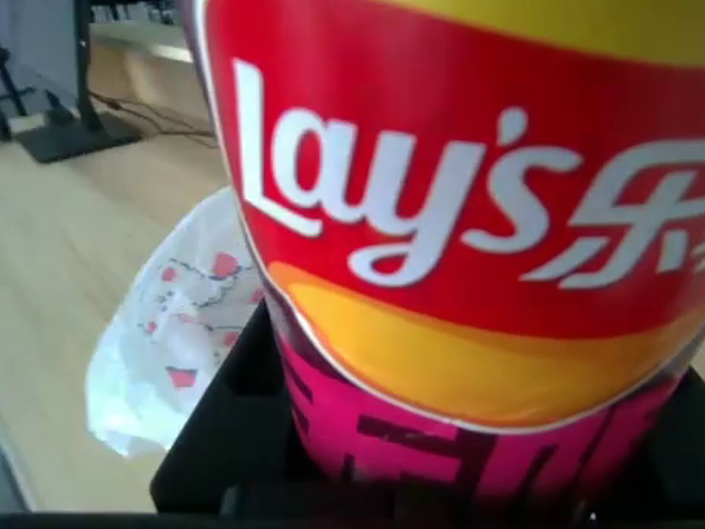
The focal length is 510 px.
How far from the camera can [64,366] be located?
415 mm

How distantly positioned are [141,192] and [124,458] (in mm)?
468

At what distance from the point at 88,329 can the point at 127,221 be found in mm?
219

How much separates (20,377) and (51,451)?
3.65 inches

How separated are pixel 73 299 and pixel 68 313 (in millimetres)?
23

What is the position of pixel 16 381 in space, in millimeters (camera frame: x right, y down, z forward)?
(-249, 88, 403)

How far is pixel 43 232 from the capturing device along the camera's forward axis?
0.624 meters

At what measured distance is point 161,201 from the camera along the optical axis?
68.9cm

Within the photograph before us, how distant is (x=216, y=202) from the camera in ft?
1.305

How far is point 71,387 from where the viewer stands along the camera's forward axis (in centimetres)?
39.4

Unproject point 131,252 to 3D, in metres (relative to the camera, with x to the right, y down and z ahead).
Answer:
(-0.236, -0.013, 0.573)

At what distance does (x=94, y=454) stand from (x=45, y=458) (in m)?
0.030

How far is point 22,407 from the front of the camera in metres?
0.379

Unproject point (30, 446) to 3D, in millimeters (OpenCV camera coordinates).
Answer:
(-207, 118, 349)

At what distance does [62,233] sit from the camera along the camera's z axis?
0.617 metres

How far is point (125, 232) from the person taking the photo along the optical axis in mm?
615

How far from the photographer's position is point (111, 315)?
47.1cm
